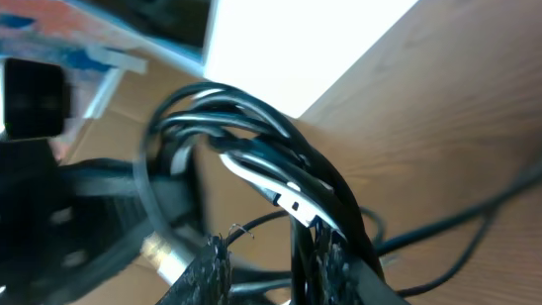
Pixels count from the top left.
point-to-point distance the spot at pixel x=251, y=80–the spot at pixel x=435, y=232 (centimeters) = 77.7
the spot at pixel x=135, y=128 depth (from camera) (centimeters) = 98.1
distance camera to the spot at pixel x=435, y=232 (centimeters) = 31.0
